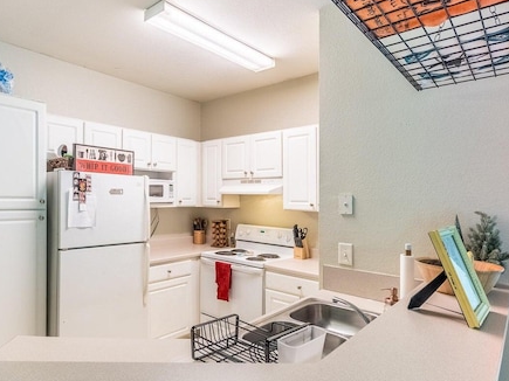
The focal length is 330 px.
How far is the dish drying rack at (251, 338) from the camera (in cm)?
101.9
